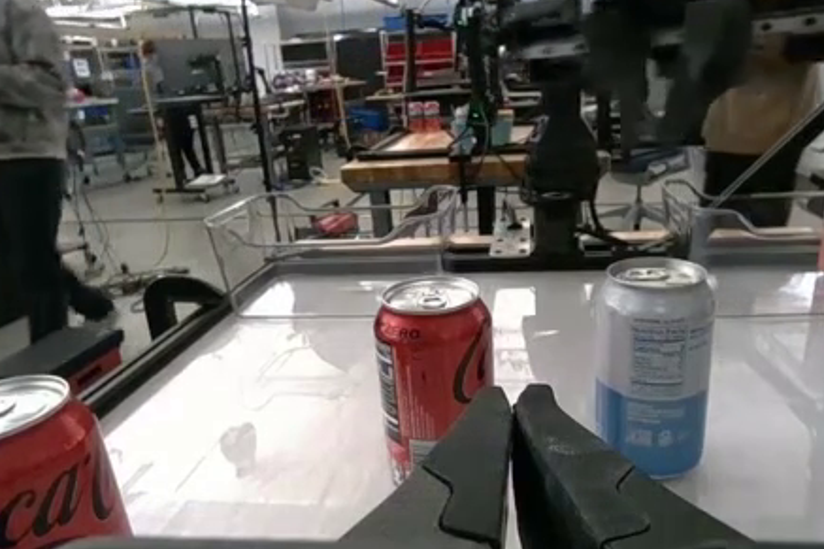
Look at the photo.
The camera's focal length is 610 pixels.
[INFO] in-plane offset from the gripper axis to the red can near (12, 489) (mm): left 179, down 85
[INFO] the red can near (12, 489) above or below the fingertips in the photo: below
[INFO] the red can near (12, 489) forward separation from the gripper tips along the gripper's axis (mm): 94
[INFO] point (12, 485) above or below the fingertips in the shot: below
